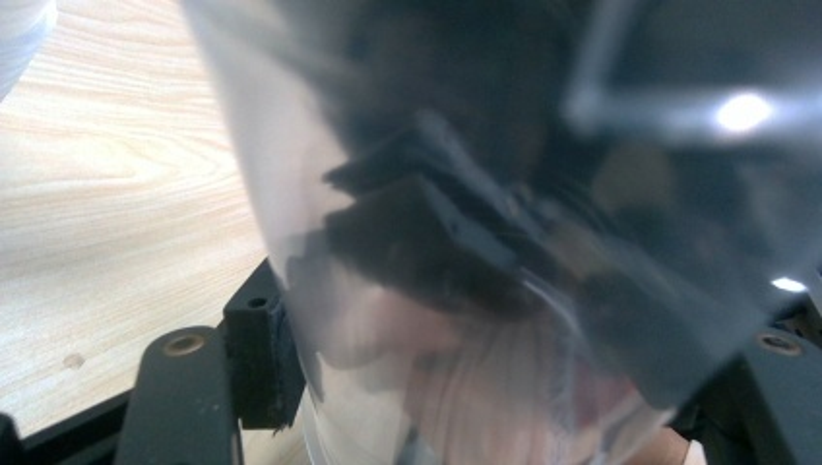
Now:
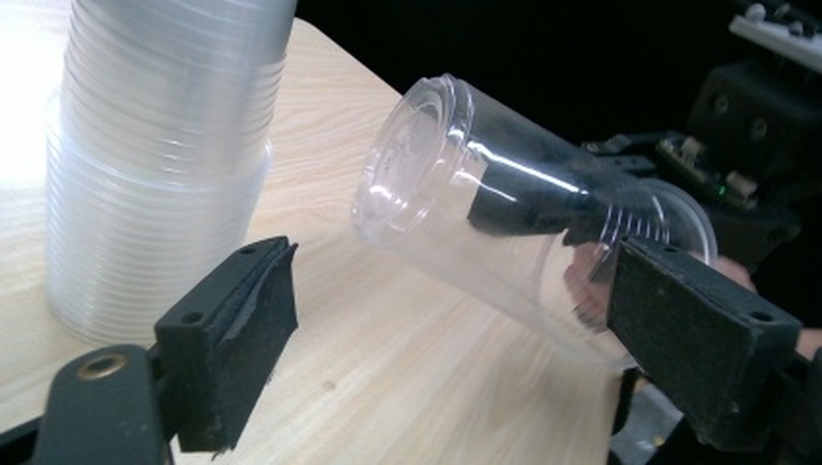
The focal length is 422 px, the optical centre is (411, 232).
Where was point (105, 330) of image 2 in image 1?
out of view
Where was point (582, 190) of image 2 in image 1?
moved
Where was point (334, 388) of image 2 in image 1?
[80, 365]
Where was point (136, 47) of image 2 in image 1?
out of view
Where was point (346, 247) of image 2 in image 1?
[158, 194]
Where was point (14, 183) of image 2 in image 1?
out of view
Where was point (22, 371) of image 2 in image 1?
out of view
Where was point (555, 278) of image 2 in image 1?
moved
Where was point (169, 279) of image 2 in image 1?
out of view
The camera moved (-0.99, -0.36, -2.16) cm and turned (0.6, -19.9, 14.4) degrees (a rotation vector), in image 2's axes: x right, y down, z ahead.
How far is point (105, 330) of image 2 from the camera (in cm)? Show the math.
Match in image 1: out of view, so can't triangulate
Depth by eye ≈ 16.9 cm
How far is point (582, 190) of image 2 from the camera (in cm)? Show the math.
Match in image 1: it moved, so can't triangulate
Depth by eye ≈ 12.6 cm
